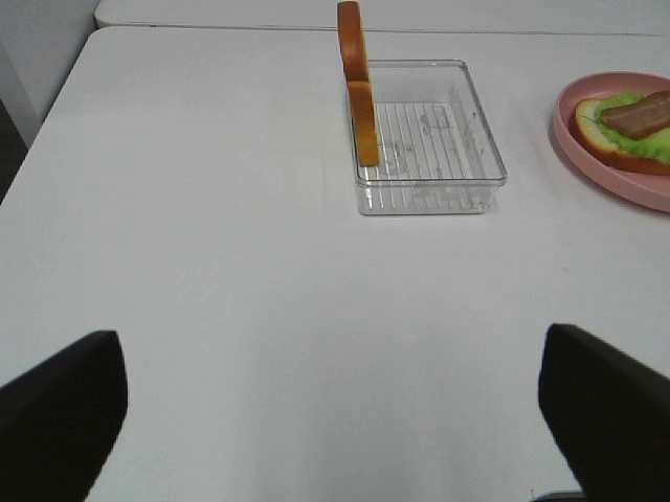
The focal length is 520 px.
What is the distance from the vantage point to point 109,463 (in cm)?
33.4

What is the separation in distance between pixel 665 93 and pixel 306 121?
369 millimetres

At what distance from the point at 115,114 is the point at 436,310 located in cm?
39.8

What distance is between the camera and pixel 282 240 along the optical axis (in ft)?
1.511

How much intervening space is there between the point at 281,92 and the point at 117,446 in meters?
0.407

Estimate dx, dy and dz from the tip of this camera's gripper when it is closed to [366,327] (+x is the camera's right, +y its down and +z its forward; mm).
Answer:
(27, 47, 285)

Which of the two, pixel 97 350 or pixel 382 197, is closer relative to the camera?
pixel 97 350

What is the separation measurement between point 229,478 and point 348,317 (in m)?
0.142

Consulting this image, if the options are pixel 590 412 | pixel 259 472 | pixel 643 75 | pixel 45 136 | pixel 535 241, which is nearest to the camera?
pixel 590 412

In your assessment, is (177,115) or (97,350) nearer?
(97,350)

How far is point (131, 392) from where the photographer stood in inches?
14.38

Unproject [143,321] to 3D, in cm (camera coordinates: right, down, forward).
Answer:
(-14.6, 7.2, 40.2)

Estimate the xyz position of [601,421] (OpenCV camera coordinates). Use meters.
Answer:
(0.051, 0.037, 0.098)

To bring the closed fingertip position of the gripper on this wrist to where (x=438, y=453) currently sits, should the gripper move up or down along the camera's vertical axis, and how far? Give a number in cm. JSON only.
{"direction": "down", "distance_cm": 11.8}

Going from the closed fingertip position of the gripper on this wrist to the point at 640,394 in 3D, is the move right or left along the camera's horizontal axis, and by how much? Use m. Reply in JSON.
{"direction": "right", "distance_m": 0.052}

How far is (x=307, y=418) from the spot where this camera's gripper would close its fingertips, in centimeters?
25.7

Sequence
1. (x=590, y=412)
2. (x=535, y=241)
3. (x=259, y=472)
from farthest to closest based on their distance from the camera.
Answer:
(x=535, y=241) > (x=259, y=472) > (x=590, y=412)

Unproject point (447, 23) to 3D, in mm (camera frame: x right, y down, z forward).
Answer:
(159, -283, 719)

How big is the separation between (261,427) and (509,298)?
0.222 metres

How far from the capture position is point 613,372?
94 mm

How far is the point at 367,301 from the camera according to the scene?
1.382 feet

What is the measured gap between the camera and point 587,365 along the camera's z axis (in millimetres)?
102

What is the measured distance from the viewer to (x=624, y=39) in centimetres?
70.4

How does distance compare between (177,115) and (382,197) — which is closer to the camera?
(382,197)

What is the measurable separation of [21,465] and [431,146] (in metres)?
0.508

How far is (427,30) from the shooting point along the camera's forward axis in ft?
2.312

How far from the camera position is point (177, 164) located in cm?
51.8
